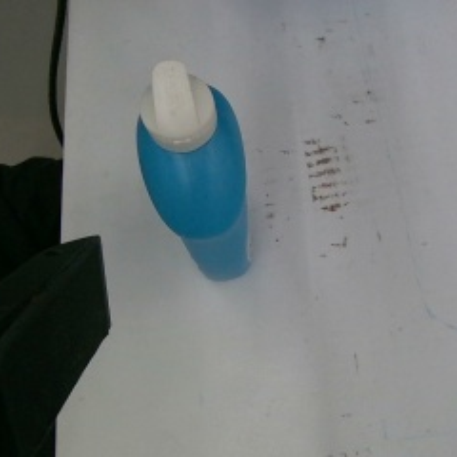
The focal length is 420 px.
Operator: How wide must the gripper open to fit around the white cap?
a. 3.1 centimetres
b. 2.0 centimetres
Robot: a.
Operator: How much is the distance from the blue bottle at (189, 134) to the white cap at (178, 109) in centimetres?
Robot: 1.1 centimetres
Operator: Quick one: depth of the blue bottle?
a. 8.6 centimetres
b. 17.9 centimetres
Robot: b.
